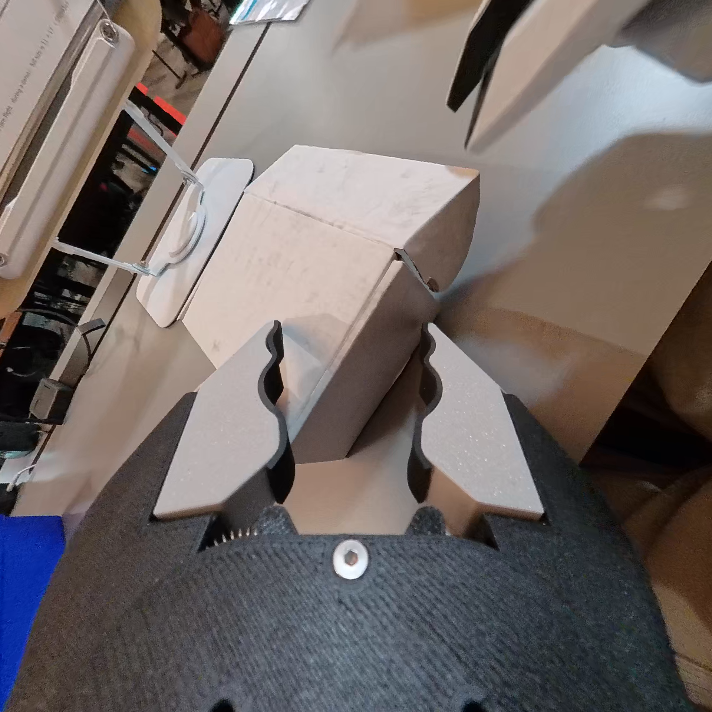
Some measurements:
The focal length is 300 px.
Q1. how far is the grey table at (346, 96) from the closed white mailer box at (308, 262) in real life
Give it in centimeters. Round it. Answer in JSON.
A1. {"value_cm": 24}

Q2. How far from the camera would you say the closed white mailer box at (308, 262) is? Give it in centimeters. Round it. Answer in JSON.
A2. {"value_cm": 15}

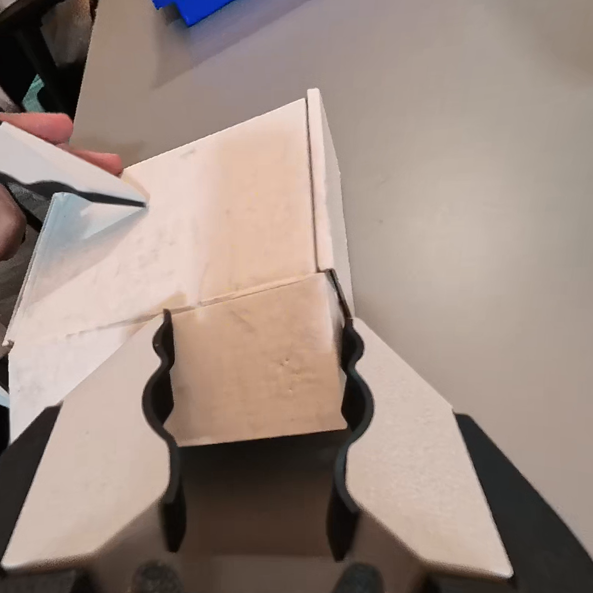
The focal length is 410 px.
Q3. how far is the grey table at (511, 235) from pixel (381, 271) in real life
Give it in centimeters. Round it. Answer in JSON.
A3. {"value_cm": 6}

Q4. How far from the camera would you say pixel (200, 422) is? Give it in centimeters. Round it. Answer in JSON.
A4. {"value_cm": 14}

